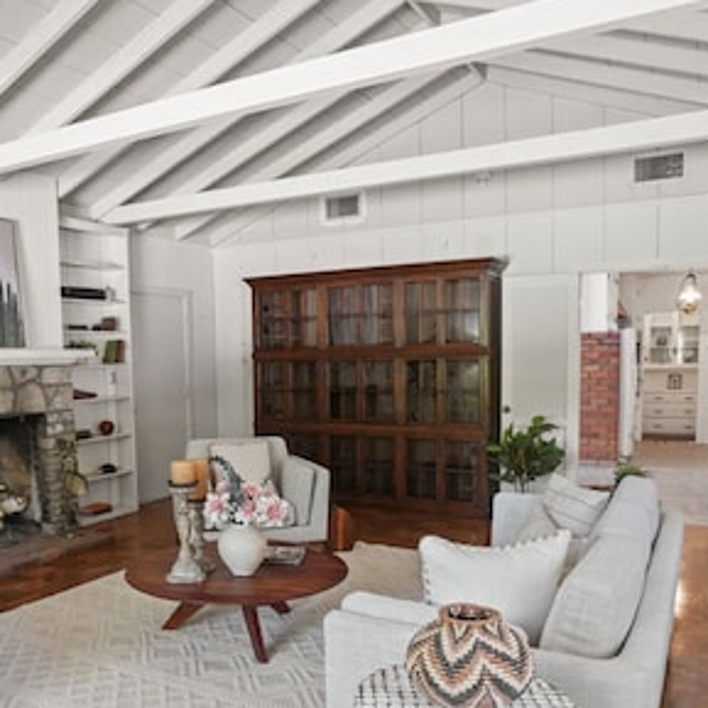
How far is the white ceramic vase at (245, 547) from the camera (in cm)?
341.0
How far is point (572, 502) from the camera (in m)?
3.215
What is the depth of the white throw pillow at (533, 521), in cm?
278.9
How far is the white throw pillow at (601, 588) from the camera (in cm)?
198.5
